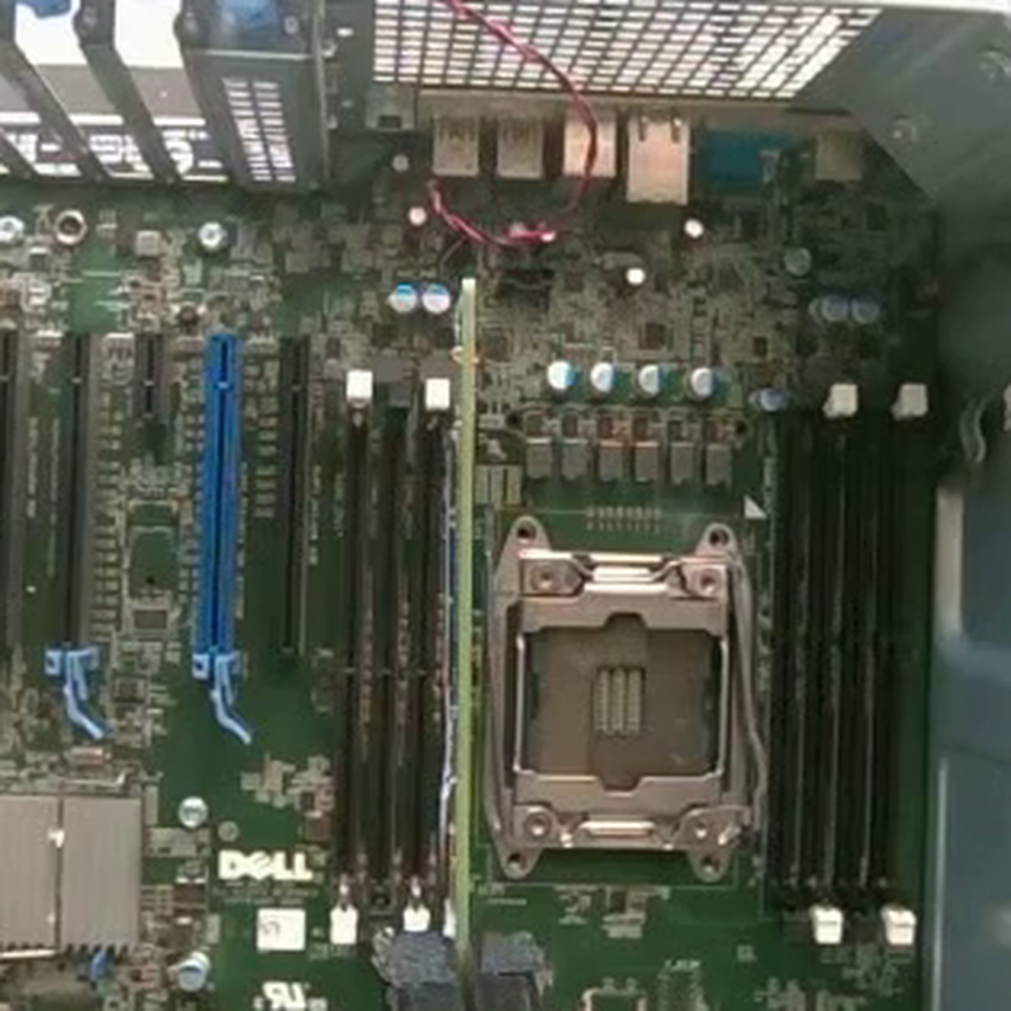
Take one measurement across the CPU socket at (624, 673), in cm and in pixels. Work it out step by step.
Physical size: about 8.3 cm
Endpoints: (624, 556), (624, 848)
Size in the image = 848 - 556 = 292 px
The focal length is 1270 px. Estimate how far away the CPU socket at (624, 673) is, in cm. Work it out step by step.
Distance = focal length * physical size / size in the image = 1270 * 8.3 / 292 = 36.1 cm
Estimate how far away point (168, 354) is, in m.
0.360
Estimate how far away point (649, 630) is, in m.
0.362
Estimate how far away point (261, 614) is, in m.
0.361
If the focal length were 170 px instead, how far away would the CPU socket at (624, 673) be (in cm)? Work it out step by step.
Distance = focal length * physical size / size in the image = 170 * 8.3 / 292 = 4.8 cm
